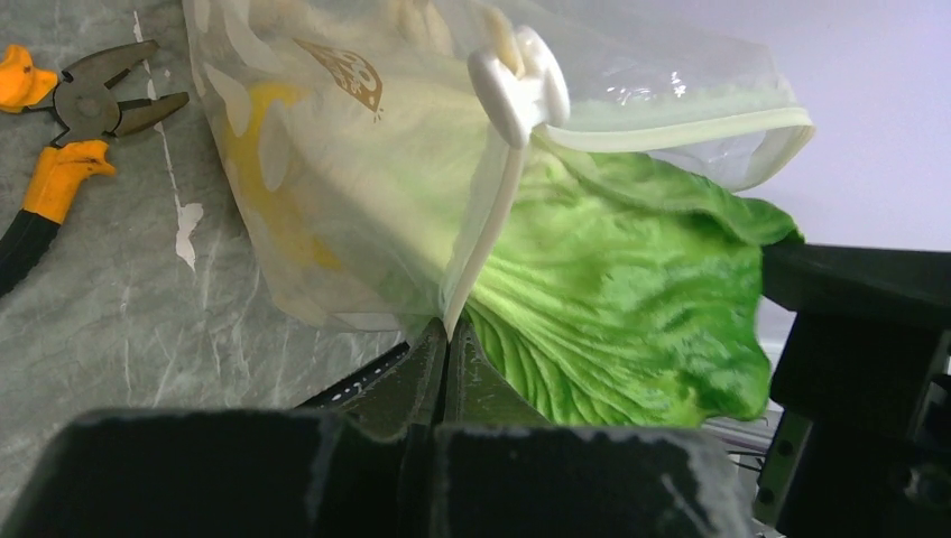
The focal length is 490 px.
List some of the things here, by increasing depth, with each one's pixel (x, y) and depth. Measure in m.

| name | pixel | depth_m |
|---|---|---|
| green leafy vegetable | [615, 288] | 0.141 |
| orange and black pliers | [82, 101] | 0.183 |

